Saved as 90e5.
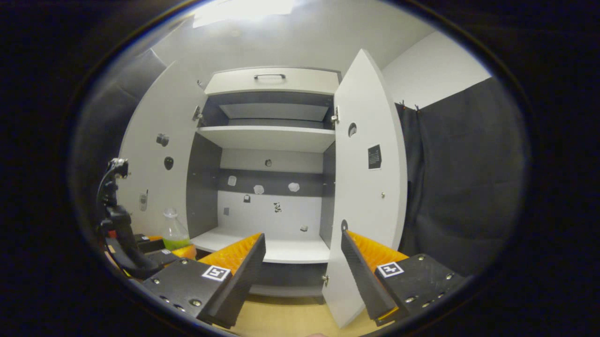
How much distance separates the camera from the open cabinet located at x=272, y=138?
The camera is 532 millimeters from the open cabinet located at x=272, y=138.
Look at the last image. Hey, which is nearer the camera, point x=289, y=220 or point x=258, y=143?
Point x=258, y=143, it seems.
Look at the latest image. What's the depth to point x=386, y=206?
Close to 195 millimeters.
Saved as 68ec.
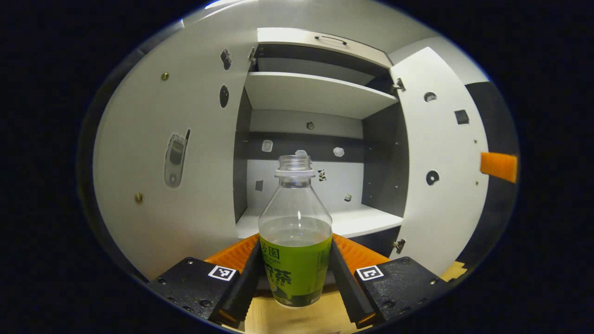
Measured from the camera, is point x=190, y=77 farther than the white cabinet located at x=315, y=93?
No
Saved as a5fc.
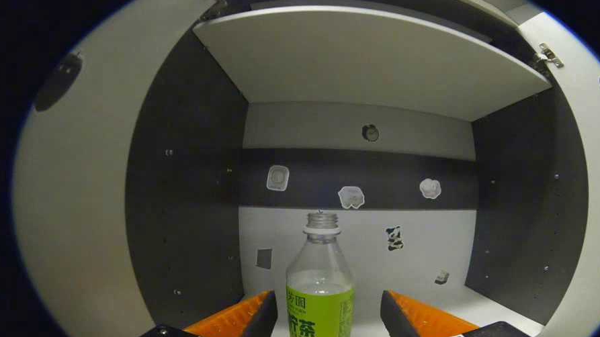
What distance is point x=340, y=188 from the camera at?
346 millimeters from the camera.
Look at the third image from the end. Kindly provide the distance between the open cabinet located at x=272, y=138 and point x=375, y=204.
434 millimeters or so.
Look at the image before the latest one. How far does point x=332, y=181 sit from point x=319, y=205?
I'd say 467 millimeters.
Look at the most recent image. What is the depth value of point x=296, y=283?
About 139 millimeters.
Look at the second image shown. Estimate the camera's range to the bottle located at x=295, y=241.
The bottle located at x=295, y=241 sits about 90 millimeters away.
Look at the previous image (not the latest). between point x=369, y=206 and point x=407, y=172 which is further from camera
Point x=369, y=206 is farther.
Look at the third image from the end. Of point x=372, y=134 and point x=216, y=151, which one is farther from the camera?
Point x=216, y=151, by depth.
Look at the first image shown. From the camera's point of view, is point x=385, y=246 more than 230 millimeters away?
No
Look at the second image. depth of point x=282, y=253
Somewhere near 88 millimeters.
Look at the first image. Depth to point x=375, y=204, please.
The camera is 226 millimeters from point x=375, y=204.
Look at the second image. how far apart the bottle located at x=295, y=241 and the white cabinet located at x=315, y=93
Roughly 443 millimeters.
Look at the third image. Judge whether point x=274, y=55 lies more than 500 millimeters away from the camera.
No
